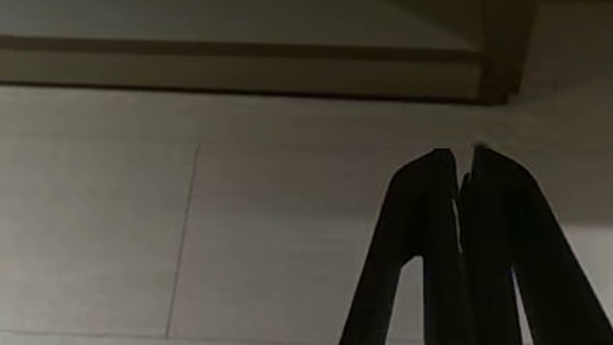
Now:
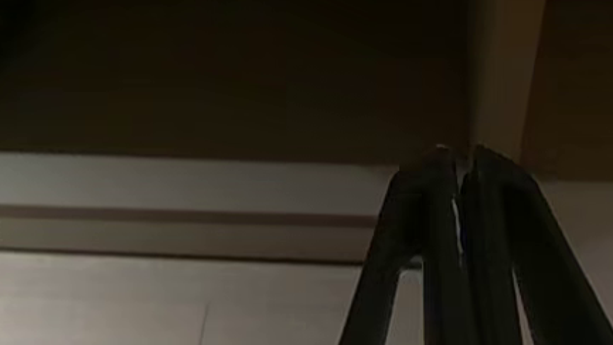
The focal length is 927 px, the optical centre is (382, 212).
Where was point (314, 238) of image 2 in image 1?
[314, 71]
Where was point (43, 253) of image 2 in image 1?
[17, 86]
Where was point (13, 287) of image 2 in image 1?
out of view
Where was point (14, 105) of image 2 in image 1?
out of view
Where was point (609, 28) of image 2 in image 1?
out of view
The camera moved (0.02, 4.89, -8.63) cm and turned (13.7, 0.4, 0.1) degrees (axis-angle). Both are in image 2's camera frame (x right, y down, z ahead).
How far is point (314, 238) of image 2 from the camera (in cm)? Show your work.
Same point in image 1: (314, 71)
Lens distortion: small
Corrected for the turn = (314, 71) rotated by (-13.7, -0.4, -0.1) degrees = (308, 294)
Disparity in y = 294 - 238 = 56 px
Pixels from centre = 294 - 212 = 82 px
Depth = (focal length * move down - pixels from centre * move ahead) / disparity = (927 * 4.89 - 82 * (-8.63)) / 56 = (4533.03 - (-707.66)) / 56 = 5240.69 / 56 = 93.6 cm
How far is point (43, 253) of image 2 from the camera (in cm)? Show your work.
Same point in image 1: (17, 86)
Lens distortion: small
Corrected for the turn = (17, 86) rotated by (-13.7, -0.4, -0.1) degrees = (11, 309)
Disparity in y = 309 - 253 = 56 px
Pixels from centre = 309 - 212 = 97 px
Depth = (focal length * move down - pixels from centre * move ahead) / disparity = (927 * 4.89 - 97 * (-8.63)) / 56 = (4533.03 - (-837.11)) / 56 = 5370.14 / 56 = 95.9 cm
